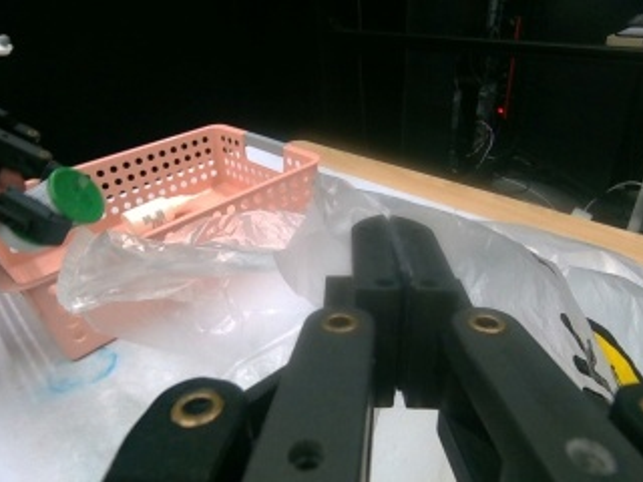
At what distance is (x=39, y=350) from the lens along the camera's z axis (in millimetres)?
369

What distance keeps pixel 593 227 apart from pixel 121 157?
0.548m

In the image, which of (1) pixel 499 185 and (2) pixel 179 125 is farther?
(1) pixel 499 185

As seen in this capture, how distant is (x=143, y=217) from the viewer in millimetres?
496

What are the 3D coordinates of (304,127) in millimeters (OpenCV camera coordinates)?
(-51, -357, 1381)

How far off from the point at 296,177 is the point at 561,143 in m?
1.618

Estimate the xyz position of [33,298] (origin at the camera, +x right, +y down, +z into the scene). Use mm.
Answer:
(-200, 40, 316)

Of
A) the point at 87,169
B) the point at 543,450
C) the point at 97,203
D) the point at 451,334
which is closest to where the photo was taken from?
the point at 543,450

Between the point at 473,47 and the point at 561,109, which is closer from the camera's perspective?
the point at 473,47

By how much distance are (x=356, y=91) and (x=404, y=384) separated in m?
1.502

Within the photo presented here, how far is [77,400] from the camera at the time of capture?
322mm

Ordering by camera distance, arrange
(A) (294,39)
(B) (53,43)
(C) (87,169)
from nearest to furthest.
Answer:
1. (C) (87,169)
2. (B) (53,43)
3. (A) (294,39)

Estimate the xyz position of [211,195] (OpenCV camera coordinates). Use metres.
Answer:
(-0.144, -0.060, 0.590)

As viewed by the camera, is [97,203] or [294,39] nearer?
[97,203]

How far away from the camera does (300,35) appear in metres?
1.271

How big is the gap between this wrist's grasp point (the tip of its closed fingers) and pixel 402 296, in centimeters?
3.0

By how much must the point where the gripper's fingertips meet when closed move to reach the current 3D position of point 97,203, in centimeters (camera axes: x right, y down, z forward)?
(-17.2, -3.4, 20.1)

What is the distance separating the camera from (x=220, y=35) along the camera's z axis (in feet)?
3.524

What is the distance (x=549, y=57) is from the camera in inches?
38.49

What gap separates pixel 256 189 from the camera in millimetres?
411

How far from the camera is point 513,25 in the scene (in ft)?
5.448

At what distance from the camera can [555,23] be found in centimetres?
154.6

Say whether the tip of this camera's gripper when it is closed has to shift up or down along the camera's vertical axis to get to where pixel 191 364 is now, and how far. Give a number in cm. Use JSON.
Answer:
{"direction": "down", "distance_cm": 8.6}

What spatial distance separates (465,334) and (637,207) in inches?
66.69

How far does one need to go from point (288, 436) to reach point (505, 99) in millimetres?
2090

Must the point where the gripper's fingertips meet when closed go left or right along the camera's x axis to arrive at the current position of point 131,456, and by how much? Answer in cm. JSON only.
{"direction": "left", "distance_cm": 3.9}

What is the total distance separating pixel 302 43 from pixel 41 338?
1133mm
